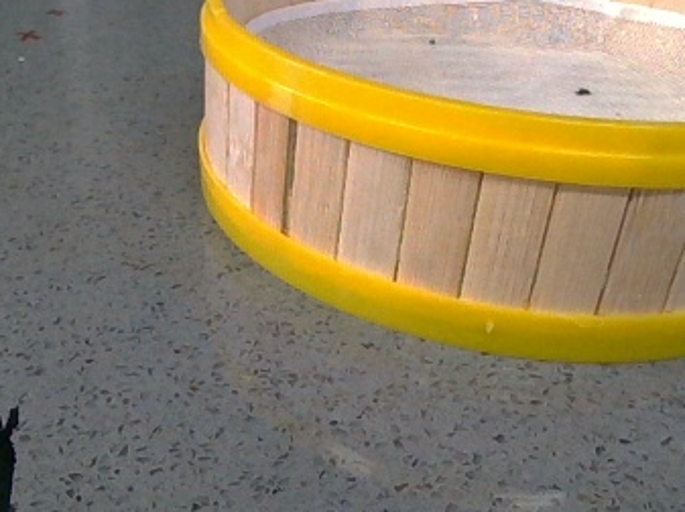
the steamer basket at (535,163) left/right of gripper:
right
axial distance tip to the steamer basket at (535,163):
99 mm
